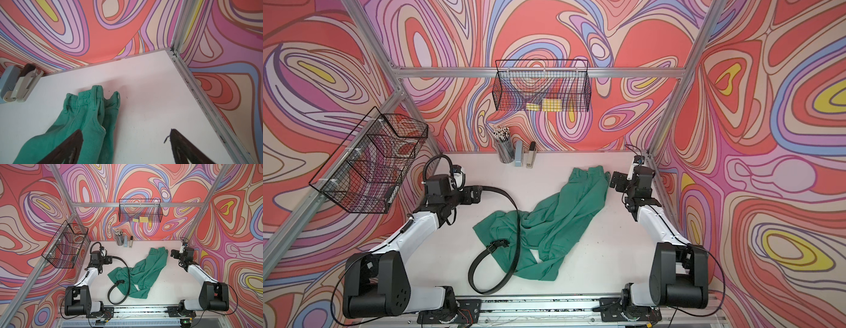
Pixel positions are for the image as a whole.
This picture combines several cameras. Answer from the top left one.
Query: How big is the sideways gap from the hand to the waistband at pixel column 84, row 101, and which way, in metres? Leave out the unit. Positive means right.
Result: -0.118
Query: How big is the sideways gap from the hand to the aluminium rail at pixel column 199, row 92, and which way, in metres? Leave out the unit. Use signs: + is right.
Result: 0.251
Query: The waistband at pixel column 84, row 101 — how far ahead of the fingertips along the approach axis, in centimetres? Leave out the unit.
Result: 13.9
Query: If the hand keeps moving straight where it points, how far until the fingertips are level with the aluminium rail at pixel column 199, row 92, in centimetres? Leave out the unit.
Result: 21.2
